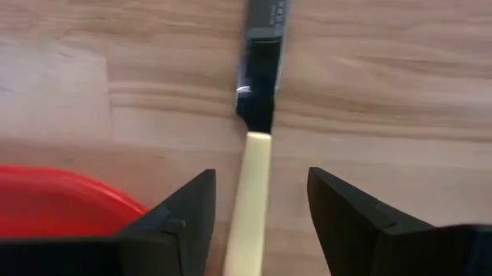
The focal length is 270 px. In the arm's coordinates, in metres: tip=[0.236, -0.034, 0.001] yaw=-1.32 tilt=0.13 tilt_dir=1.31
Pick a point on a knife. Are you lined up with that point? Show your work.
Knife: pixel (250, 173)
Spot straight below the gripper: (262, 168)
Error right in the picture ≈ -0.005 m
Error up in the picture ≈ -0.003 m
Picture right, in the arm's axes = (cos(yaw), sin(yaw)) = (cos(-1.32), sin(-1.32)) = (0.248, -0.969)
Picture up, in the arm's axes = (-sin(yaw), cos(yaw)) = (0.969, 0.248)
Move = error right * picture right + error up * picture up = -0.005 * (0.248, -0.969) + (-0.003) * (0.969, 0.248) = (-0.004, 0.004) m
Goal = tip + move = (0.236, -0.034) + (-0.004, 0.004) = (0.232, -0.030) m
Distance to move = sqrt((-0.004)^2 + 0.004^2) = 0.006 m
Lined up (within 0.02 m)? 0.006 < 0.02, so yes
